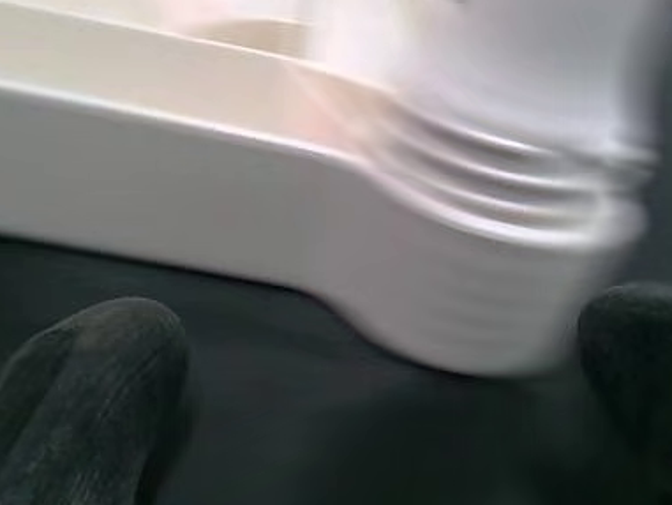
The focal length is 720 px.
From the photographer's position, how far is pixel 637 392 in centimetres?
8.4

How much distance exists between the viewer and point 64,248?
14.8 cm

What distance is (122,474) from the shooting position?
75mm

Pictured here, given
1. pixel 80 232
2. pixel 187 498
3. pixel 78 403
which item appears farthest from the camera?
pixel 80 232

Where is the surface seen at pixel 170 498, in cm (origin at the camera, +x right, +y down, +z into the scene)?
(-2.3, 3.4, 10.0)

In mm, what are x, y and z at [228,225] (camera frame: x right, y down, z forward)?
(-21, -5, 141)

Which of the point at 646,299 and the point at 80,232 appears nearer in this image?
the point at 646,299

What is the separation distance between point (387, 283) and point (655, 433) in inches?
2.48

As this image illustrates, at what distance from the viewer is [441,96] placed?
0.401 feet

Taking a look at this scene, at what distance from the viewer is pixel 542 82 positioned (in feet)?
0.389

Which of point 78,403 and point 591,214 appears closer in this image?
point 78,403

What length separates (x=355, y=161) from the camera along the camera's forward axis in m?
0.133

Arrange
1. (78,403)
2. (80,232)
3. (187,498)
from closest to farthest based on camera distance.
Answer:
(78,403) → (187,498) → (80,232)

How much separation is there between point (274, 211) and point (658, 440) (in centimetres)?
8.1

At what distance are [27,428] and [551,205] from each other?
93 mm

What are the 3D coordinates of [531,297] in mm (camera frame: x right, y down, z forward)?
(36, 8, 132)

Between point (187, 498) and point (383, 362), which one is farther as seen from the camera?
point (383, 362)

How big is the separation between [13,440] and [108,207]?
0.273 ft

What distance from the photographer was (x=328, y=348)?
0.144 metres

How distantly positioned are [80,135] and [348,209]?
0.051 m

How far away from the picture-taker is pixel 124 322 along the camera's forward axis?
83 mm

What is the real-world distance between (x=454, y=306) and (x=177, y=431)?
5.4 cm

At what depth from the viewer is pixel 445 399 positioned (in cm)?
13.7
